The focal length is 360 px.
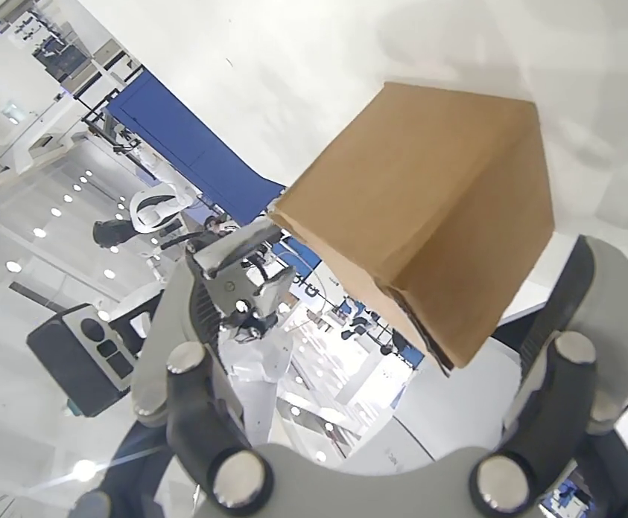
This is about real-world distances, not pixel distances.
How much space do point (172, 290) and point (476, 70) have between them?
0.394 feet

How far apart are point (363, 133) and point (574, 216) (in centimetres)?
9.2

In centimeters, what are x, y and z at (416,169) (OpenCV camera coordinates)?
(3.5, -3.0, 11.2)

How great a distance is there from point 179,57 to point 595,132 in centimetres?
44.2

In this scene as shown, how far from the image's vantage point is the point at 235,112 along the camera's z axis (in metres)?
0.421

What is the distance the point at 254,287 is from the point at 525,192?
8.79 inches

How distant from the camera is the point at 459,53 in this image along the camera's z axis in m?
0.109

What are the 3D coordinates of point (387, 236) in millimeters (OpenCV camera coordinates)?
(23, -7, 105)

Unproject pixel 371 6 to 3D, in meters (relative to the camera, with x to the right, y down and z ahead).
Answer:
(0.022, -0.093, 0.123)

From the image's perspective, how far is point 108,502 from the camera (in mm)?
72

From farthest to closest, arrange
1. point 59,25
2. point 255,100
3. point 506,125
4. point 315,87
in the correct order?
1. point 59,25
2. point 255,100
3. point 315,87
4. point 506,125

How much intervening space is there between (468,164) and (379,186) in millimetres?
30

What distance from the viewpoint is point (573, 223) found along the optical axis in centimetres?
13.4

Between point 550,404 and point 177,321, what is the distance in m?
0.089

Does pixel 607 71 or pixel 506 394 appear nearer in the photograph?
pixel 607 71

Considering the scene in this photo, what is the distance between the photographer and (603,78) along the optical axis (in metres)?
0.079

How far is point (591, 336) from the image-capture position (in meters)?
0.067

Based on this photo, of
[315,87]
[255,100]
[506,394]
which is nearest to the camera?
[315,87]

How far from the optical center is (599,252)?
74 millimetres

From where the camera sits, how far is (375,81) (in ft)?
0.525

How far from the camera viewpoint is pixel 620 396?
0.064 m

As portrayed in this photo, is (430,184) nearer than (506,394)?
Yes

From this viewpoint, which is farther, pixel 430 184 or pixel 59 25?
pixel 59 25
